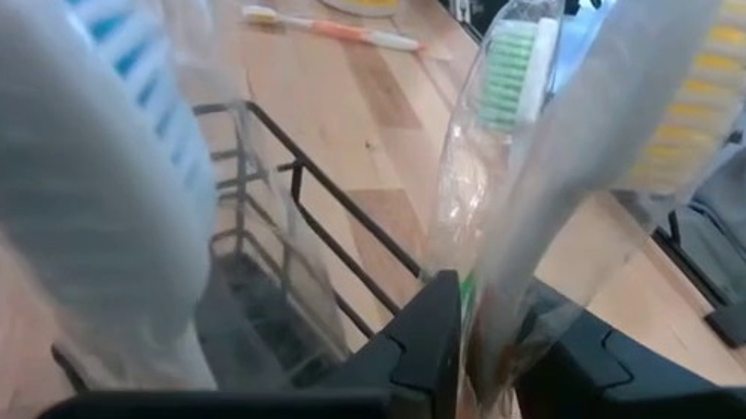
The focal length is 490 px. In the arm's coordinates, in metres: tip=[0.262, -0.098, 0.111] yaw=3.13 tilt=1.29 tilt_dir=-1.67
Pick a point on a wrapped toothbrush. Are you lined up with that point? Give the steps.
Wrapped toothbrush: pixel (701, 89)
Spot straight below the gripper: below the image
Gap right in the image ≈ 0.007 m
Gap up in the image ≈ -0.020 m, ignoring height (the point only appears above the landing spot because of the viewpoint)
Image right, in the arm's axes = (cos(yaw), sin(yaw)) = (cos(3.13), sin(3.13)) = (-1.000, 0.012)
Image up, in the arm's axes = (-sin(yaw), cos(yaw)) = (-0.012, -1.000)
Move = gap right × image right + gap up × image up = 0.007 × (-1.000, 0.012) + (-0.020) × (-0.012, -1.000) = (-0.007, 0.020) m
Target = tip + move = (0.262, -0.098) + (-0.007, 0.020) = (0.255, -0.078) m
Distance to move = √((-0.007)² + 0.020²) = 0.021 m
Lined up (within 0.02 m)? 0.021 ≥ 0.02, so no
